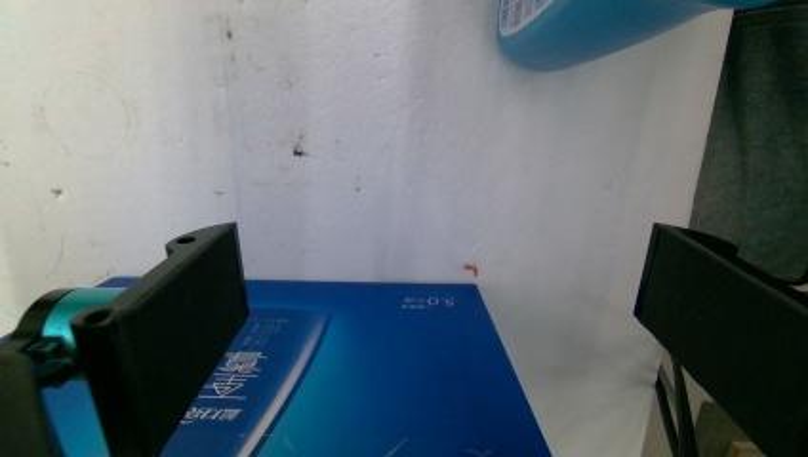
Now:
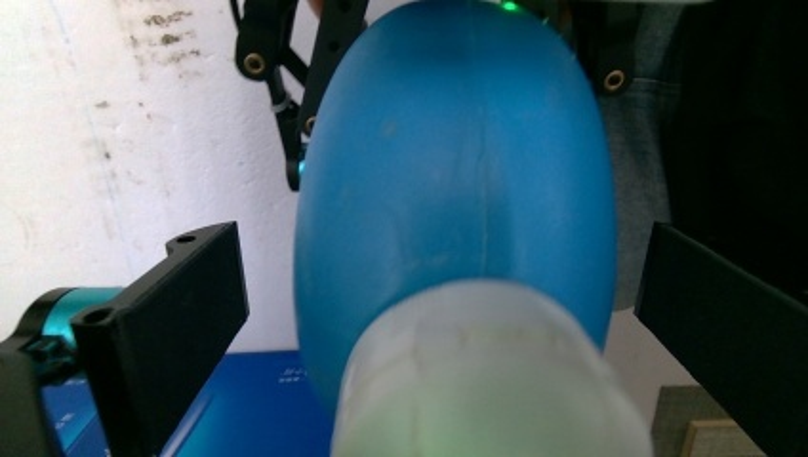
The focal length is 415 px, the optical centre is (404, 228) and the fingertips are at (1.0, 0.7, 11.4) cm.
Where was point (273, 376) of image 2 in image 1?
[393, 302]
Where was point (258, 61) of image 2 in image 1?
out of view
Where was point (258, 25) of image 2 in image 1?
out of view
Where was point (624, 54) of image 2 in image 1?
out of view
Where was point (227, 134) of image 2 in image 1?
[366, 18]
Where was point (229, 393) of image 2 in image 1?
[347, 319]
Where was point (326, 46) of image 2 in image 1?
out of view
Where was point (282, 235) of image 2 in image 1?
[411, 144]
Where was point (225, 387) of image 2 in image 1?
[343, 312]
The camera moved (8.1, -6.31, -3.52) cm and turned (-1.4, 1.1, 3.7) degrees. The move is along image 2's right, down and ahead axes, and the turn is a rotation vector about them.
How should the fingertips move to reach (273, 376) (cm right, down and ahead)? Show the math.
Same point in image 1: (393, 302)
Lens distortion: small
With the camera's turn undone = (393, 302) rotated by (1.4, -1.1, -3.7) degrees = (390, 292)
Shift in x = 390 − 273 = 117 px
Pixels from centre = 390 − 404 = -14 px
Depth = (focal length × move right − pixels from centre × move ahead) / shift = (415 × 8.1 − (-14) × (-3.52)) / 117 = (3361.5 − 49.28) / 117 = 3312.22 / 117 = 28.3 cm
Right of the camera = (x − centre x) × depth / focal length = (273 − 404) × 28.3 / 415 = -8.9 cm
Down from the camera = (y − centre y) × depth / focal length = (376 − 228) × 28.3 / 415 = 10.1 cm
Offset = (right, down, depth) − fingertips = (-8.9, 10.1, 28.3) − (1.0, 0.7, 11.4) = (-9.9, 9.4, 16.9) cm
Between the fingers? no
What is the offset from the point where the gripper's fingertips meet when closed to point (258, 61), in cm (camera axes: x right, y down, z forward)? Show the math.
Same point in image 1: out of view, so can't triangulate
Depth ≈ 13.3 cm
Right of the camera = (x − centre x) × depth / focal length = (258 − 404) × 13.3 / 415 = -4.7 cm
Down from the camera = (y − centre y) × depth / focal length = (61 − 228) × 13.3 / 415 = -5.4 cm
Offset = (right, down, depth) − fingertips = (-4.7, -5.4, 13.3) − (1.0, 0.7, 11.4) = (-5.7, -6.1, 1.9) cm
Between the fingers? no
